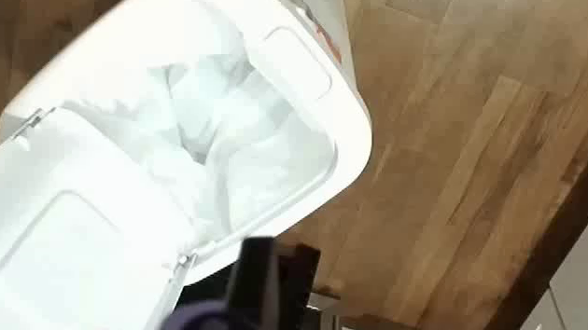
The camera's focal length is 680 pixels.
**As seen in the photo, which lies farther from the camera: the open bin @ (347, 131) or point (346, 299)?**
I'd go with point (346, 299).

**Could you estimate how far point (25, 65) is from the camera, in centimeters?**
140.0 centimeters from the camera.

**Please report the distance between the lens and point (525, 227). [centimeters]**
Depth: 144.7 centimeters.

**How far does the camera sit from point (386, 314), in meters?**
Point (386, 314) sits about 1.619 meters away.

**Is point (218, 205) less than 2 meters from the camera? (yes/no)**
yes

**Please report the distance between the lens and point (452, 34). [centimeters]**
Around 126.4 centimeters.

